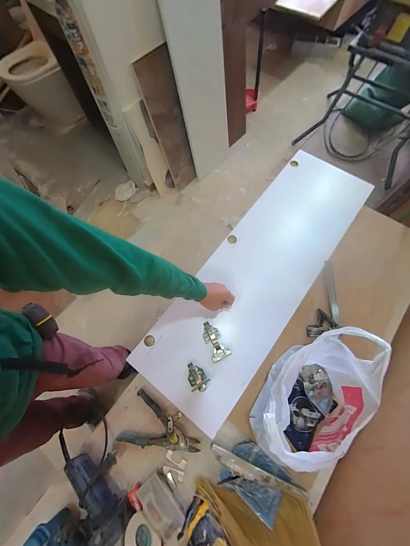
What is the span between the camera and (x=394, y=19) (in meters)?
1.130

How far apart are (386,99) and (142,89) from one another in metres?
1.821

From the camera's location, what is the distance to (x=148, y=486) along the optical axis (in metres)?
0.563

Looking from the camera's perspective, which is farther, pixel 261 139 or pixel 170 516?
pixel 261 139

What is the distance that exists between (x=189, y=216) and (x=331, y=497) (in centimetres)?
143.1

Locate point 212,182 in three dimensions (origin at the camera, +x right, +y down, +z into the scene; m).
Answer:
(0.056, -0.677, 1.637)

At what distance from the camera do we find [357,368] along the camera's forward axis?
490 millimetres

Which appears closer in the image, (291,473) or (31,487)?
(291,473)

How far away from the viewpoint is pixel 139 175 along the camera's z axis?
60.01 inches

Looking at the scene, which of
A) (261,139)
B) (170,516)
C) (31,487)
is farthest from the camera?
(261,139)

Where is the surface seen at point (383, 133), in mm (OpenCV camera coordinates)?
(1398, -1095, 1713)

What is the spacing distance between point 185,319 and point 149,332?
12.2 centimetres

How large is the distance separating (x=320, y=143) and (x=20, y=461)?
9.579ft

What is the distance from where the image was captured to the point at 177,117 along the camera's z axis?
130.3cm

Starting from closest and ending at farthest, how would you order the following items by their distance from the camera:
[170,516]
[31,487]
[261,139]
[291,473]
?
1. [170,516]
2. [291,473]
3. [31,487]
4. [261,139]

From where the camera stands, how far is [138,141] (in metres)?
1.257

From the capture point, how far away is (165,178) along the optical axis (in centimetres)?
150.8

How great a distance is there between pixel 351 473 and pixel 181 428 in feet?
1.584

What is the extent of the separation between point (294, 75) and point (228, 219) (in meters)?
1.659

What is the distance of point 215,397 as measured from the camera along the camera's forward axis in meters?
0.637

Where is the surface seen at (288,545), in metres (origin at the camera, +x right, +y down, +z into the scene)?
(0.199, 0.653, 0.524)

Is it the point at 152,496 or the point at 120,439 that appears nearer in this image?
the point at 152,496

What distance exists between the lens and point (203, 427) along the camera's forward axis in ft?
2.053
